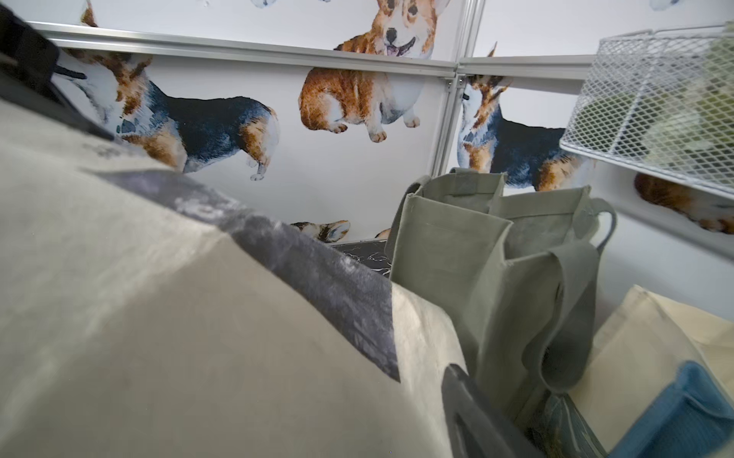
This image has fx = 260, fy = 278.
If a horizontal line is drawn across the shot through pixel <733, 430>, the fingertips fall above it.
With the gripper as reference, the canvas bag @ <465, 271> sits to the right.
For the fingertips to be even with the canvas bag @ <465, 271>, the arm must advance 5.9 in.
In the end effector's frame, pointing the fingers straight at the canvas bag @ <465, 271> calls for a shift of 4.2 in right and 2.3 in down.
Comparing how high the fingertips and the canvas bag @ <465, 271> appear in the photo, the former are lower.
